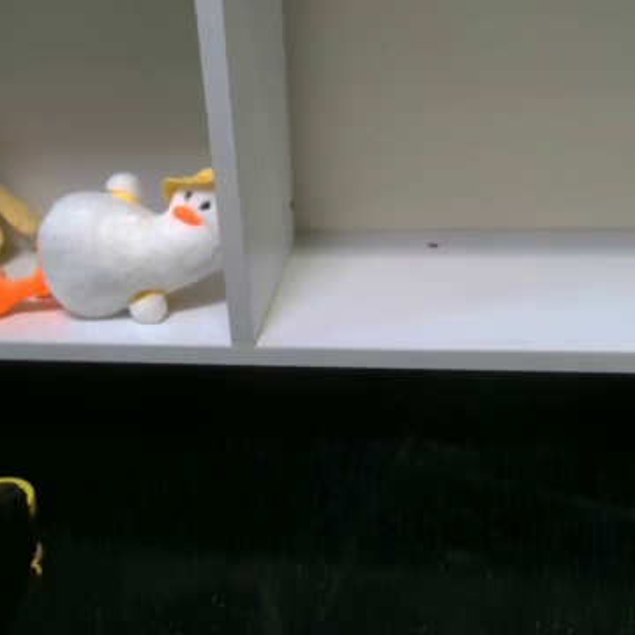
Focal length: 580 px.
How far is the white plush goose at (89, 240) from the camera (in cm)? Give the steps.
Real span ~ 7.4 cm
Endpoints: (87, 193), (94, 316)
Span in pixels = sqrt((94 - 87)**2 + (316 - 193)**2) = 123 px
Distance = focal length * real span / span in pixels = 580 * 7.4 / 123 = 34.9 cm
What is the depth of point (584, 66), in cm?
42.4
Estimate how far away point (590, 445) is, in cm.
36.8
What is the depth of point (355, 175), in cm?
47.1
